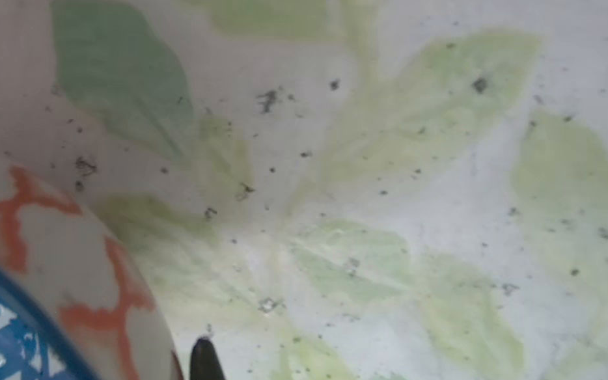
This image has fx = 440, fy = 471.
The camera sees point (144,188) at a depth of 4.8 inches.
The camera sees point (166,209) at a depth of 4.9 inches.
In this image, the depth of point (207,243) is roughly 5.1 inches.
Point (389,77) sits 4.8 inches from the camera.
The distance from the camera to point (579,75) is 5.1 inches.
Point (179,44) appears at a camera distance of 4.3 inches.
The camera sees point (43,164) at a depth of 4.5 inches.
